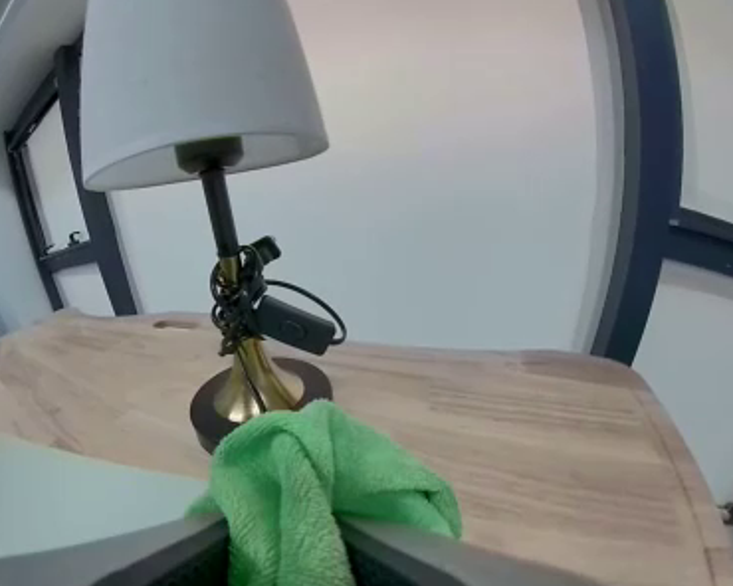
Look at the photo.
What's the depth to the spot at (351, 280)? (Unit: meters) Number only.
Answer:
0.762
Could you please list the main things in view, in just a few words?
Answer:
Lamp, coiled black cord, green cloth, wooden table
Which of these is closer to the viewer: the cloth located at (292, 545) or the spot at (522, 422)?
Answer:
cloth located at (292, 545)
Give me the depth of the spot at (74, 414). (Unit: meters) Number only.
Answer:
0.214
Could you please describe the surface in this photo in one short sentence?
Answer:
It is a light brown wooden tabletop with a visible grain.
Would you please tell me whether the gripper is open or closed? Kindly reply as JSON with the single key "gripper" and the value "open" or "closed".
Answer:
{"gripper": "closed"}
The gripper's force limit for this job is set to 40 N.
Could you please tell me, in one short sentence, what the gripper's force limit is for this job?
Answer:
The gripper's force limit for this job is 40 N.
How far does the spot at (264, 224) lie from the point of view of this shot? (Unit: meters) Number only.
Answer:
0.785
